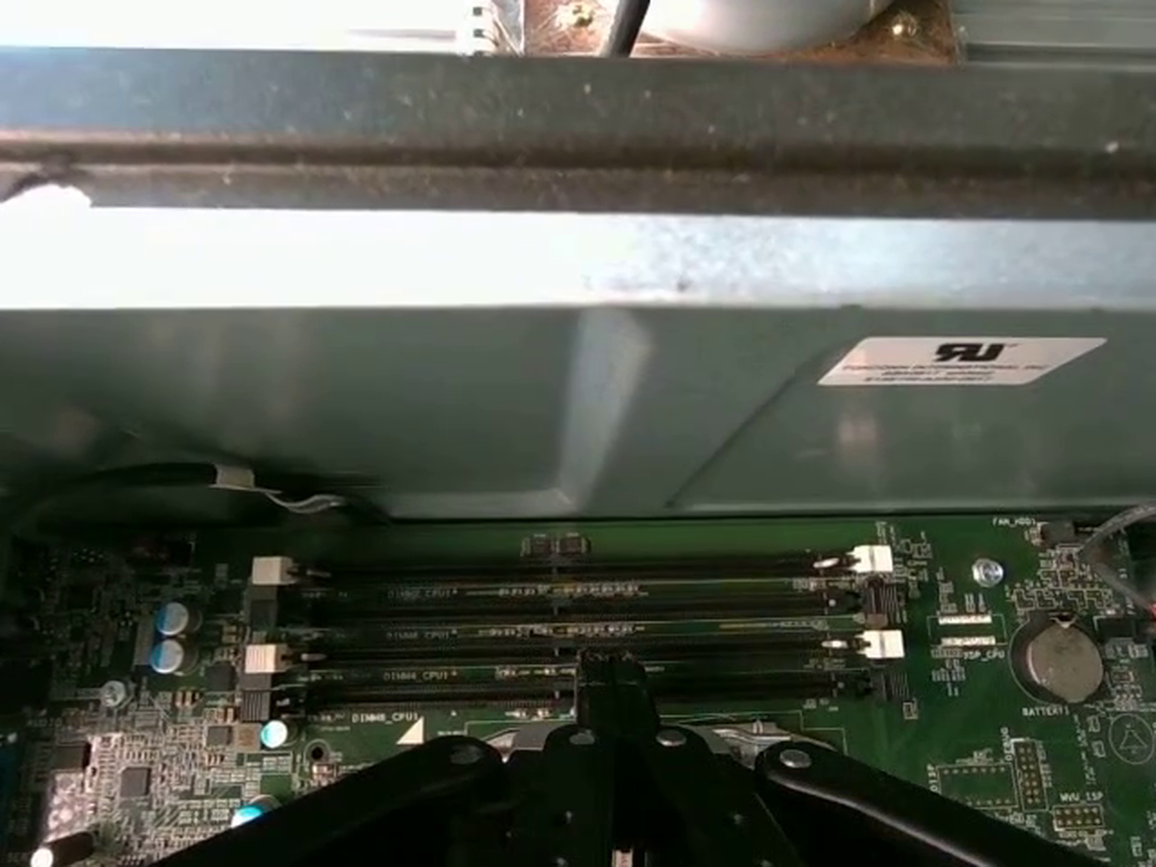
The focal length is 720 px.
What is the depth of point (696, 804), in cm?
9.3
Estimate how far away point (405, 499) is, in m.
0.186
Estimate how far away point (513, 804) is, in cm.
9.9
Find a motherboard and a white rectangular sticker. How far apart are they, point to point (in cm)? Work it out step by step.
Motherboard: pixel (206, 676), depth ~ 18.1 cm
White rectangular sticker: pixel (880, 360), depth ~ 9.1 cm
Gap in the image plane ~ 15.0 cm
Depth gap = 18.1 - 9.1 = 9.0 cm
Distance = sqrt(gap in the image plane**2 + depth gap**2) = sqrt(15.0**2 + 9.0**2) = 17.5 cm
